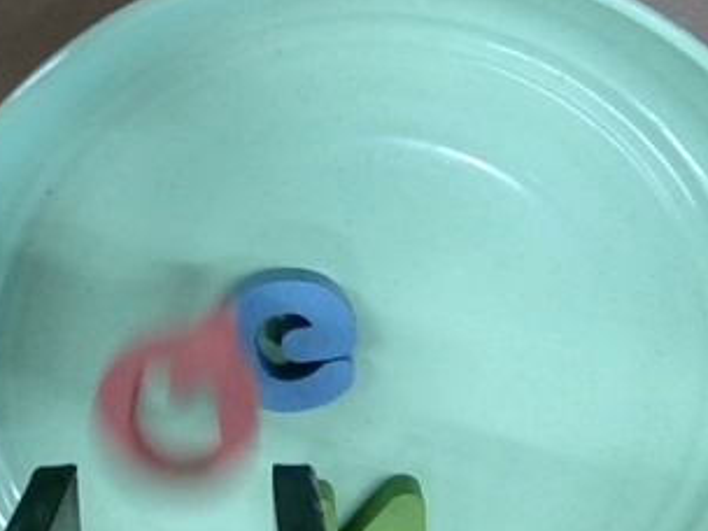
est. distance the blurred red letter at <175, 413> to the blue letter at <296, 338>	3.3 cm
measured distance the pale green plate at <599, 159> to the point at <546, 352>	4.4 cm
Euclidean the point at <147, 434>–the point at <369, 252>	6.5 cm
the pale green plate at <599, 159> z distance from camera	19.2 cm
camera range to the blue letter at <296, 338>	19.5 cm
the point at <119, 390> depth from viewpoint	19.8 cm
